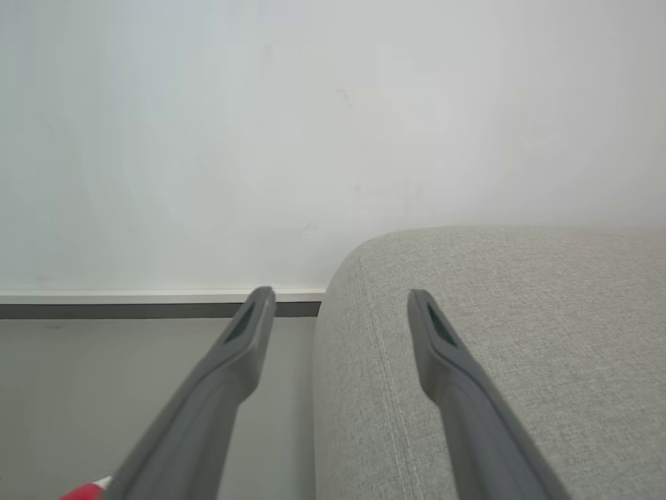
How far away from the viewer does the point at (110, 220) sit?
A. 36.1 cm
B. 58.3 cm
B.
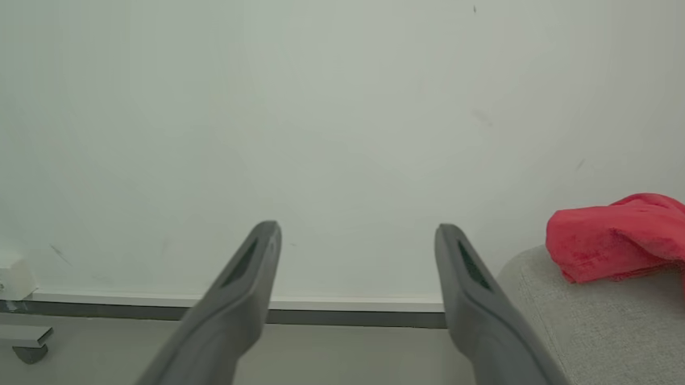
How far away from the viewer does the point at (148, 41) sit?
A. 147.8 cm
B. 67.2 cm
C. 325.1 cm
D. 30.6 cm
B.
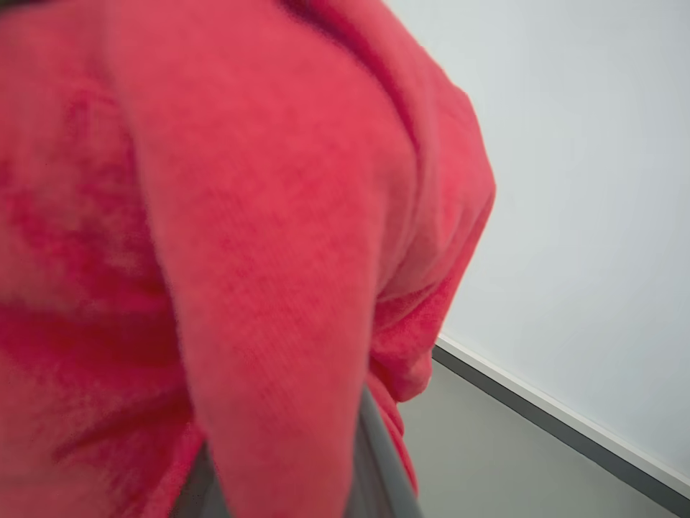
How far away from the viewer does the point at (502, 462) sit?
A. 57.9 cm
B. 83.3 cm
A.
